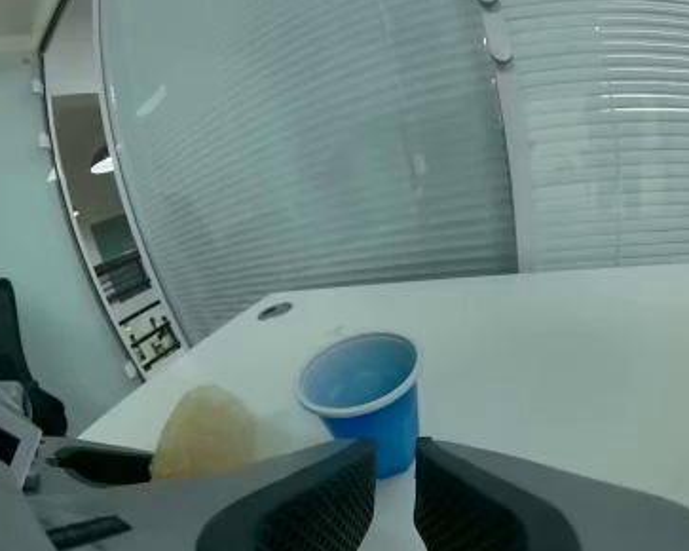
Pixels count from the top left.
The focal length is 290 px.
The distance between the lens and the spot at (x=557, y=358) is 7.8 inches.
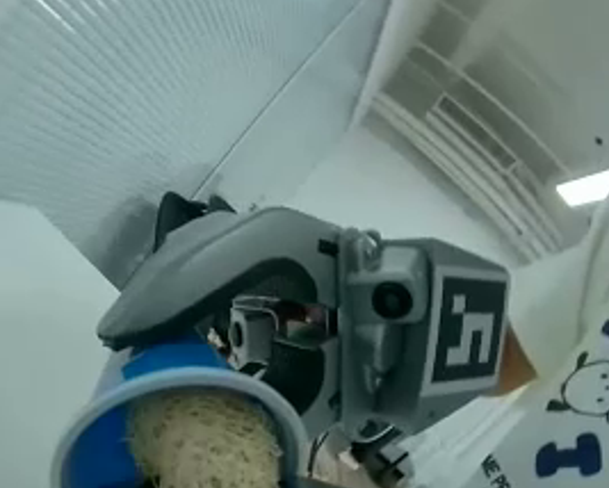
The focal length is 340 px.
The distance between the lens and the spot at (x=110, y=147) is 27.2 inches.
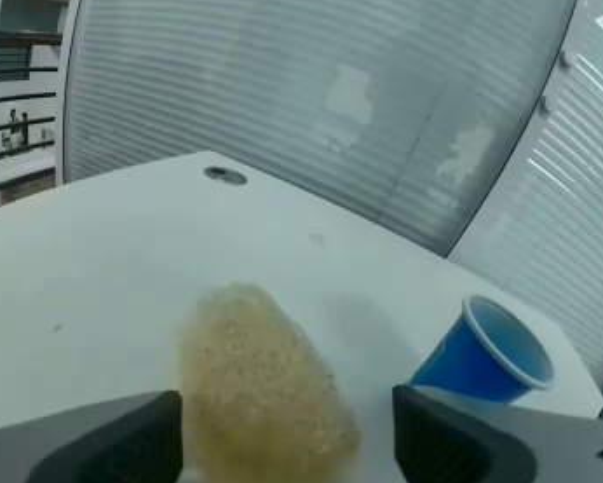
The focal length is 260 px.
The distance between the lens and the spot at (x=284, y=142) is 18.9 inches.
